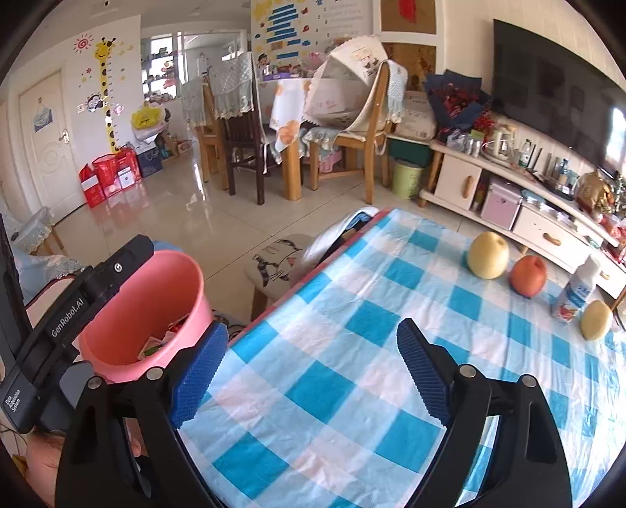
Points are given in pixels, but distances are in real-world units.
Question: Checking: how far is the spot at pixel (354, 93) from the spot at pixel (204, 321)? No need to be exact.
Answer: Best guess: 54 inches.

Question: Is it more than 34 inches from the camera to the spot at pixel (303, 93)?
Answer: yep

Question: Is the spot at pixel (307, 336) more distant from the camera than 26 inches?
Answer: nope

